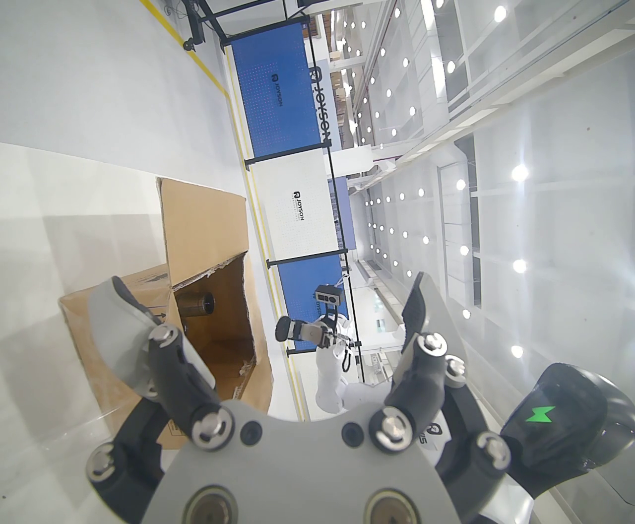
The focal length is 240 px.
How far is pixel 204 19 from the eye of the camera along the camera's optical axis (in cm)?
223.4

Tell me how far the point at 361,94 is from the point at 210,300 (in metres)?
8.063

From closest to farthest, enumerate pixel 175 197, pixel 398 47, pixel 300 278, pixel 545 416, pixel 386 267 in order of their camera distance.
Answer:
pixel 175 197, pixel 545 416, pixel 300 278, pixel 398 47, pixel 386 267

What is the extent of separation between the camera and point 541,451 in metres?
0.398

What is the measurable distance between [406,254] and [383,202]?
1.766 metres

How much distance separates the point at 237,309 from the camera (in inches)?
22.81

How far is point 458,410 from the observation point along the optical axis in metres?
0.073

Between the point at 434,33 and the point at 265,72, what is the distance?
3921mm

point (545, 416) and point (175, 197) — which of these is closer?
point (175, 197)

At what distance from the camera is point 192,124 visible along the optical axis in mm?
1927

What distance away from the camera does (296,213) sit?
10.451 ft

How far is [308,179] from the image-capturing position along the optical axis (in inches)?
121.30

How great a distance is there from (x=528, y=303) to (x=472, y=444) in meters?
5.193

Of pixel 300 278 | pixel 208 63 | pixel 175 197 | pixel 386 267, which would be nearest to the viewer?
pixel 175 197

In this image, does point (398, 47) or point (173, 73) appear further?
point (398, 47)

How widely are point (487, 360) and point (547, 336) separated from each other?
1.398 m

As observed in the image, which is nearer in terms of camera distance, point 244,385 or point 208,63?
point 244,385

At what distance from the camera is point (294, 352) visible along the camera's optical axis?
3.708 m

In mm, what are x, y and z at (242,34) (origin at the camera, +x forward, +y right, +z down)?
(2772, -748, -2870)

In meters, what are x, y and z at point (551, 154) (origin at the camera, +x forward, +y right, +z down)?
(3.147, 3.604, -1.623)

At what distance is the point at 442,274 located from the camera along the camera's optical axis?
5.749 metres

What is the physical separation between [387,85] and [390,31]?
1.141 m

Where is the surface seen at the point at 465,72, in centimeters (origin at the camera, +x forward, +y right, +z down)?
(398.0, 292.6, -348.7)
